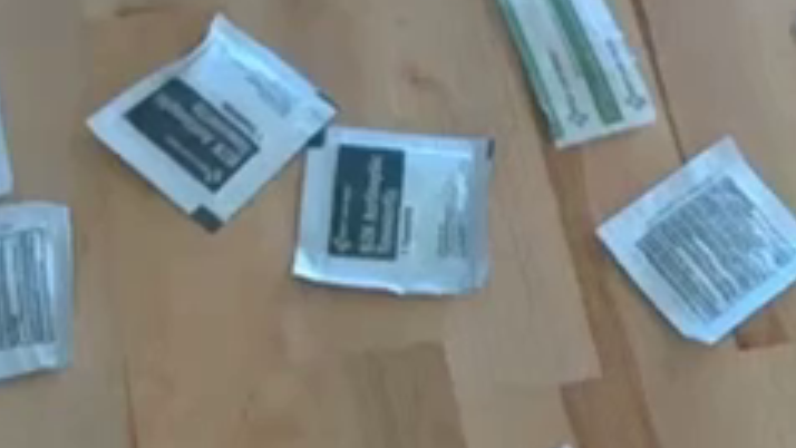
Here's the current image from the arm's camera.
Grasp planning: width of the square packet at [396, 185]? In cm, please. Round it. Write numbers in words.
five centimetres
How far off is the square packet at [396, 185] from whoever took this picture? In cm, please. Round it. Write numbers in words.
thirty-three centimetres
